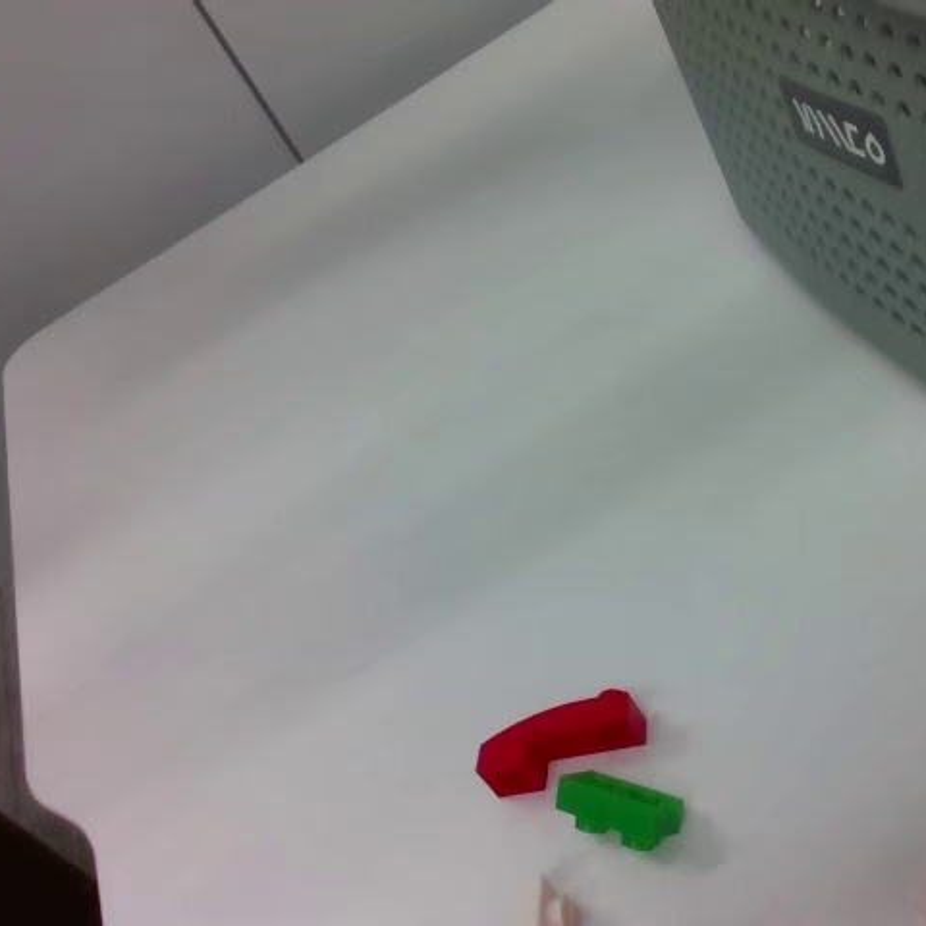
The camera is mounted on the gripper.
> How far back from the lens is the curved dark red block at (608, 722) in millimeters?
333 mm
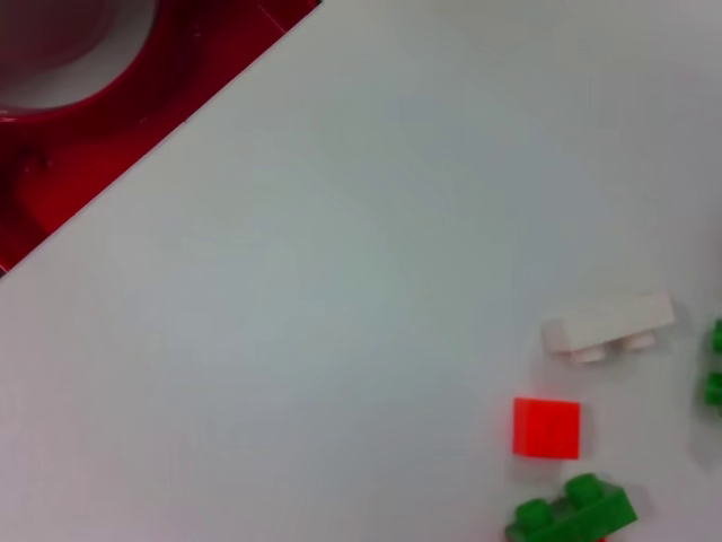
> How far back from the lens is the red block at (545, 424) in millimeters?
189 mm
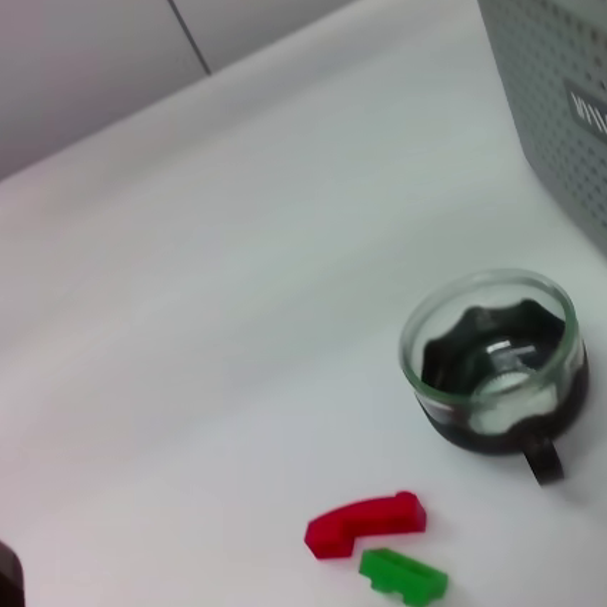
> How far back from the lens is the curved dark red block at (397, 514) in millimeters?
351 mm
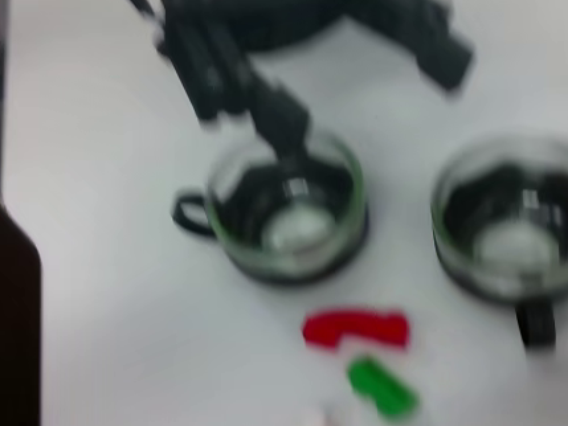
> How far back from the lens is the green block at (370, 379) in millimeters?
350 mm
